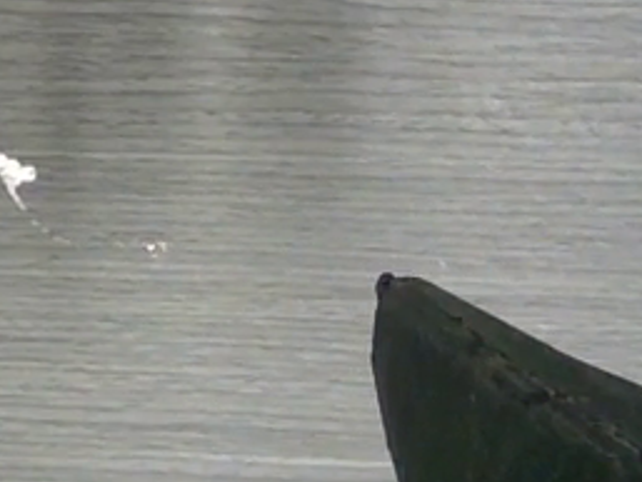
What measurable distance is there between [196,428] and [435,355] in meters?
0.15

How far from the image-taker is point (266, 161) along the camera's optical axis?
0.25 m

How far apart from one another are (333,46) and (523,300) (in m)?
0.08

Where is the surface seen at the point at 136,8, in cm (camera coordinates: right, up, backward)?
(-4.1, 5.2, -23.8)

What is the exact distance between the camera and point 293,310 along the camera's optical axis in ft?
0.87

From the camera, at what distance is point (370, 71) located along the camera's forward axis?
252mm

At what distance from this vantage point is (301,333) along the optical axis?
26.8 cm

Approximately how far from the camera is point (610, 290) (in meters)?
0.28

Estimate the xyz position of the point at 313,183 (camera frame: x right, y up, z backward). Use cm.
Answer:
(-0.3, 1.4, -25.7)

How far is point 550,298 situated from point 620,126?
43 mm

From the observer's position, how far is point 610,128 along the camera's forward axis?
0.871 ft

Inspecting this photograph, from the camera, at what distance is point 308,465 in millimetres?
279

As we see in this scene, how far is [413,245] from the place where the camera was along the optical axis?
0.27m

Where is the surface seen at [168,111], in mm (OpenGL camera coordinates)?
(-35, 30, -246)

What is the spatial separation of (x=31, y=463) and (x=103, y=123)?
3.51 inches

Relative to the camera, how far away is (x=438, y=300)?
5.31 inches

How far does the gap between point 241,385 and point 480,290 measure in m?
0.06
